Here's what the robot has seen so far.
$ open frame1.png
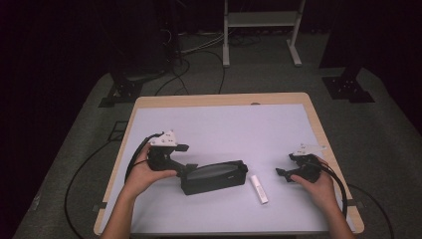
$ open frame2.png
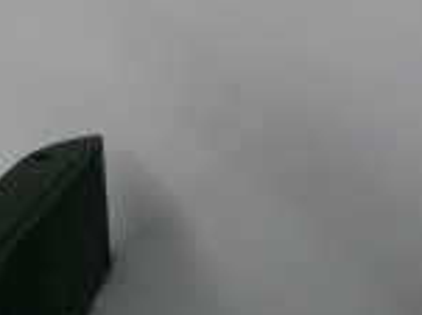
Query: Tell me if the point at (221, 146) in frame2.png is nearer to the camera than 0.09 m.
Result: nope
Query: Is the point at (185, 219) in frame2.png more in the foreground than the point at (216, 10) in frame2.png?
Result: yep
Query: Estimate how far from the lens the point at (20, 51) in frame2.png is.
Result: 0.128 m
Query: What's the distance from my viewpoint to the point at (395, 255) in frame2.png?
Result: 0.101 m
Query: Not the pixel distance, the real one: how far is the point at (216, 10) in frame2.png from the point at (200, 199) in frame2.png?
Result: 0.043 m
